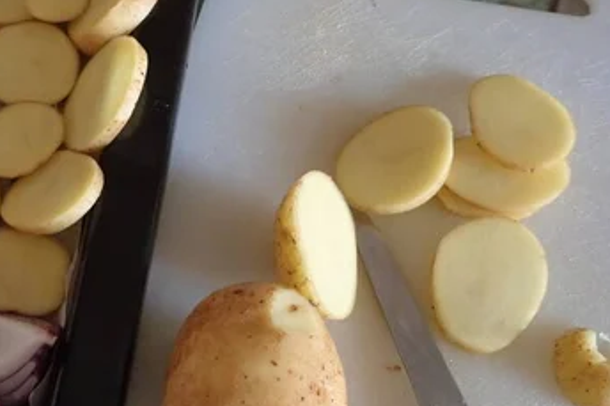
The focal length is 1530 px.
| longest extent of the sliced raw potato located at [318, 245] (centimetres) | 6.1 |
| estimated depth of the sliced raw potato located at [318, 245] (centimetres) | 64.0 |
